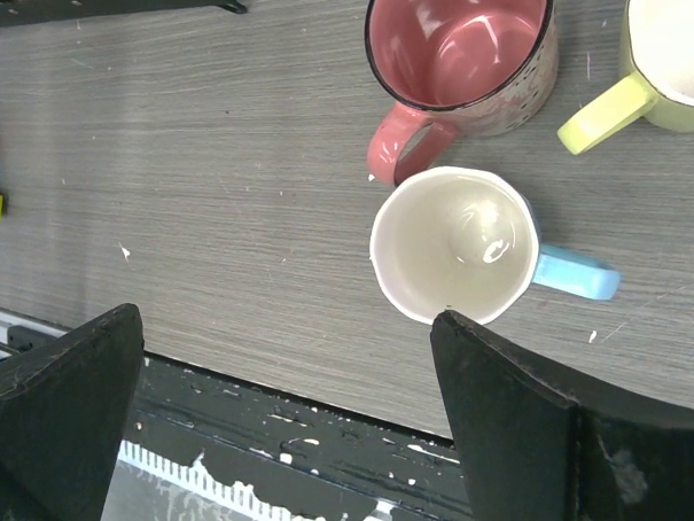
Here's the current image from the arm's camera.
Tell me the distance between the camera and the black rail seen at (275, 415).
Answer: 17.4 inches
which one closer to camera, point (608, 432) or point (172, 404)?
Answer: Point (608, 432)
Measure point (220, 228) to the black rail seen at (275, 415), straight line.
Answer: 6.9 inches
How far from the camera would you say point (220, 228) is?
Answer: 17.6 inches
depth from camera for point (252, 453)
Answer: 17.8 inches
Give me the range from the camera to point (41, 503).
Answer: 3.3 inches
